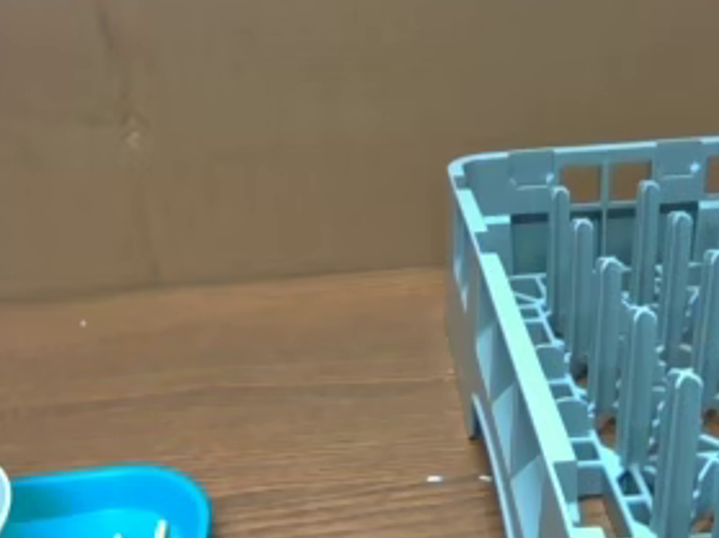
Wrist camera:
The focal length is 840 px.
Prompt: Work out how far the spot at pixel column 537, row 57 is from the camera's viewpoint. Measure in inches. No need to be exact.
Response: About 23 in.

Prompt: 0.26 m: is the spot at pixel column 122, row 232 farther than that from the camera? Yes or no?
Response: yes

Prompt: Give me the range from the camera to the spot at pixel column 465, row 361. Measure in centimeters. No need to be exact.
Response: 45 cm, roughly.

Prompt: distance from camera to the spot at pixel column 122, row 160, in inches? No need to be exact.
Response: The depth is 24 in.

